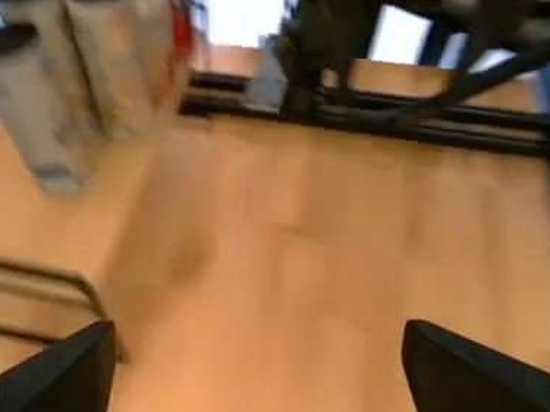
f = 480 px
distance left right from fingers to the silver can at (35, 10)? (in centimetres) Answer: 15.2 centimetres left
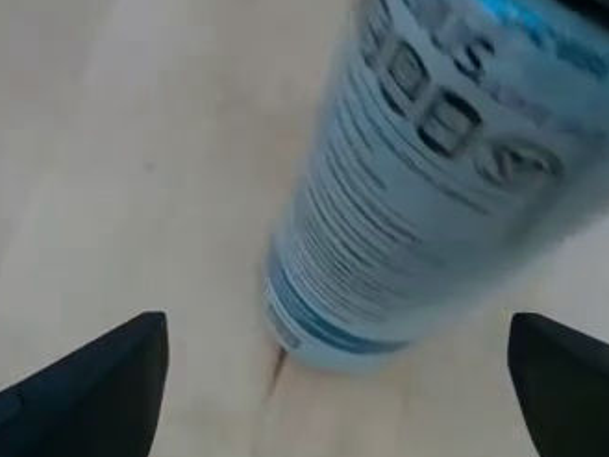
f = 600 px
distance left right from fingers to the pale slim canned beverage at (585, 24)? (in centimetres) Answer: 2.4 centimetres right
